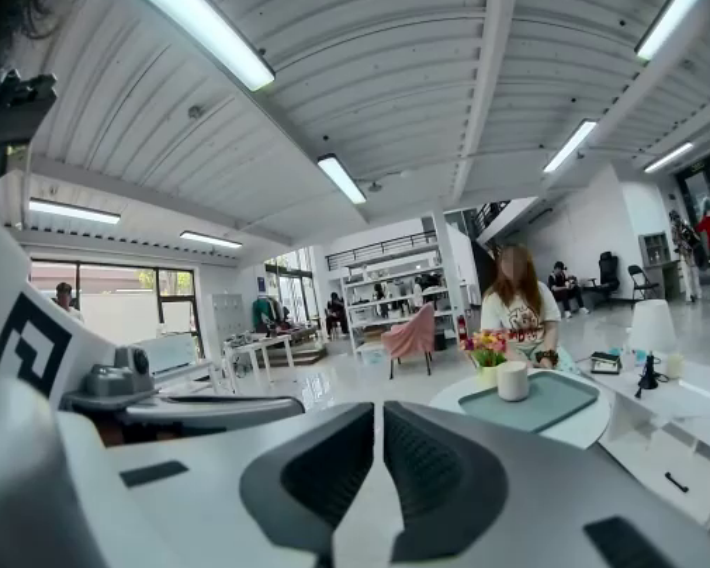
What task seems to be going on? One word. Serving
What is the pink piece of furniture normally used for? Sitting on
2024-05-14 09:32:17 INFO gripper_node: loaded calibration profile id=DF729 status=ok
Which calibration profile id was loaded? DF729
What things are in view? Tray, cup, flowers, tables, pink chair, shelves, people, ceiling lights
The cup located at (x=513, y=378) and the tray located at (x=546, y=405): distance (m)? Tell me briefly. Close to 0.11 meters.
